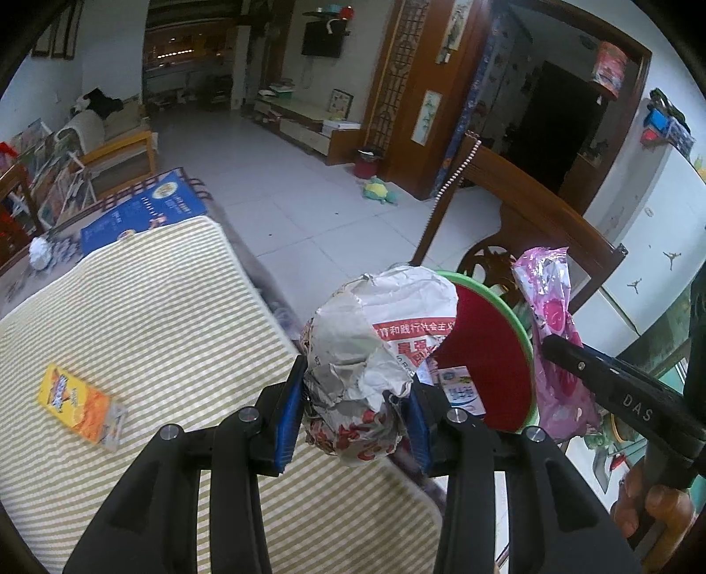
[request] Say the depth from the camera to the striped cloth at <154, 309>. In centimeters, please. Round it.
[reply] Roughly 28 cm.
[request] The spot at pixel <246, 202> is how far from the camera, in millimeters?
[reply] That's 1730 mm.
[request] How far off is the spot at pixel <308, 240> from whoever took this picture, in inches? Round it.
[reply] Somewhere near 62 in.
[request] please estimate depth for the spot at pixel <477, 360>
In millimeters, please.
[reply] The spot at pixel <477, 360> sits about 396 mm away.
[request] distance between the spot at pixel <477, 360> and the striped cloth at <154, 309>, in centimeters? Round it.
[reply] It comes to 48 cm.
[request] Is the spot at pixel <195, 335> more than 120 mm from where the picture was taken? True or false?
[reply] true
